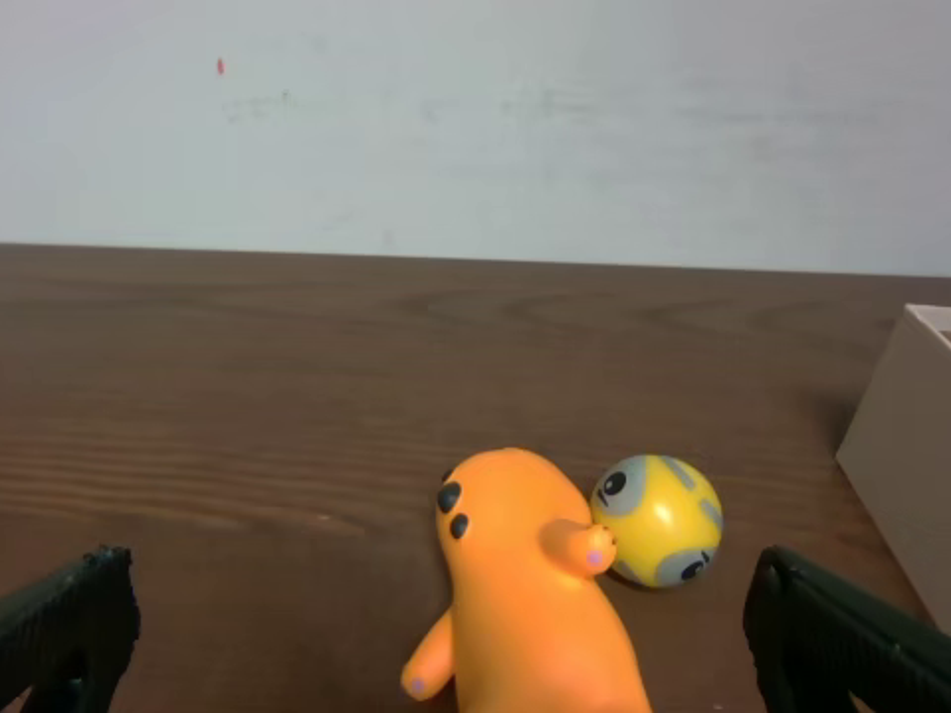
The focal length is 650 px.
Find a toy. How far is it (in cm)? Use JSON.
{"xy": [654, 498], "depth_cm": 28.1}
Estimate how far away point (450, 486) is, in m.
0.272
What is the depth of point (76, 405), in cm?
40.0
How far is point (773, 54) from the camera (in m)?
0.511
